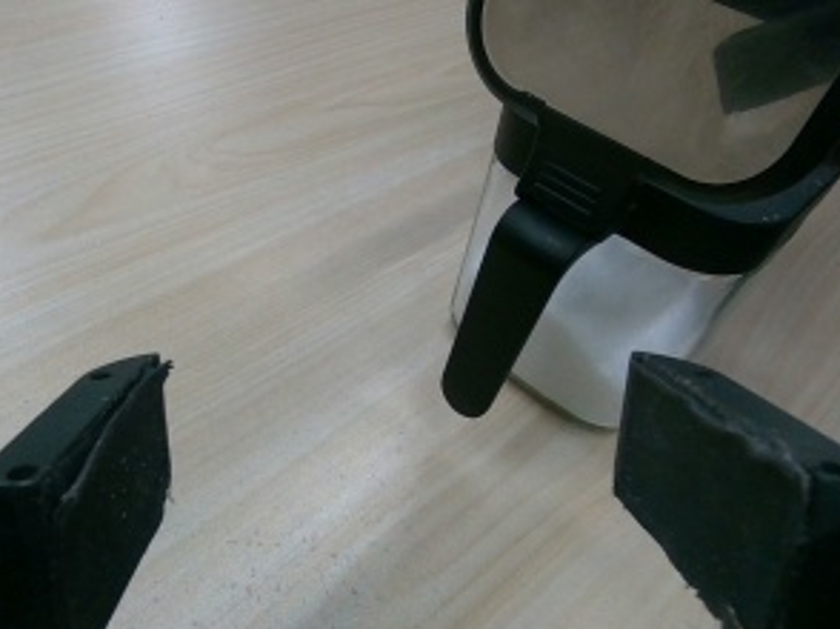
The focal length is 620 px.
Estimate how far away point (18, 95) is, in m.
0.297
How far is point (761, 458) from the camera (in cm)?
6.8
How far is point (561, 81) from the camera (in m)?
0.122
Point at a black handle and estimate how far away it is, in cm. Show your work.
Location: (535, 247)
Edges: (472, 289), (532, 328)
Size in the image = sqrt((532 - 472)**2 + (328 - 289)**2) = 72 px
True size ~ 1.7 cm
Distance = focal length * true size / size in the image = 620 * 1.7 / 72 = 14.6 cm
